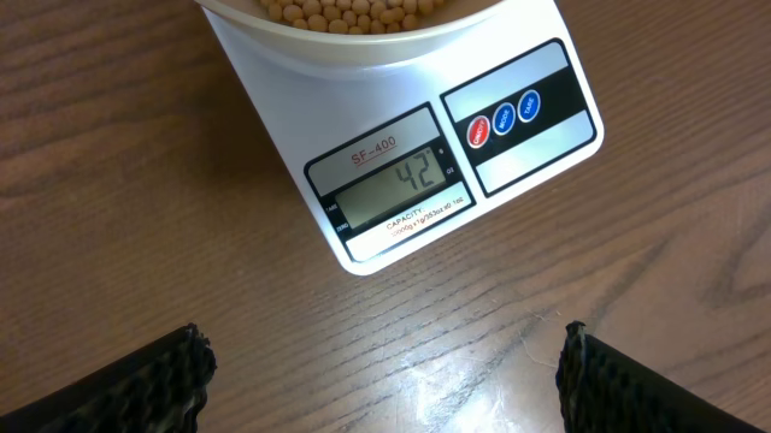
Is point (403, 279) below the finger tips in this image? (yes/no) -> No
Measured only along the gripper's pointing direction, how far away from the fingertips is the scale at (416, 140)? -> About 11.5 centimeters
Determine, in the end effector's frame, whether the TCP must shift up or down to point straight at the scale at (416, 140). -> Up
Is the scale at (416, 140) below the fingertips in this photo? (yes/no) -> No
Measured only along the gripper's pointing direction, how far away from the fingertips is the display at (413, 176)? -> About 11.0 centimeters
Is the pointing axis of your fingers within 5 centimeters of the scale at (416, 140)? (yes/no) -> Yes
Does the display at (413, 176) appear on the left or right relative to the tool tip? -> Right
